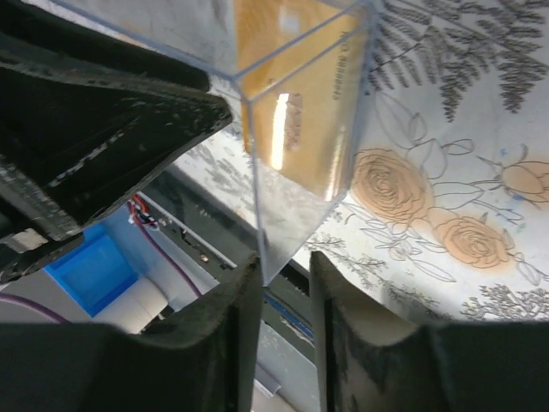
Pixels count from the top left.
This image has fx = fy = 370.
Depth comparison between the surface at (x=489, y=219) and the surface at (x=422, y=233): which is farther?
the surface at (x=422, y=233)

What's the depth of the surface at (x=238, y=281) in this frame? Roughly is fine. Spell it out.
ten centimetres

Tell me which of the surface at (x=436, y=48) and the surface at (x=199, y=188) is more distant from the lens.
the surface at (x=199, y=188)

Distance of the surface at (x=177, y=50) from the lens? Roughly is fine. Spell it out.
twenty centimetres

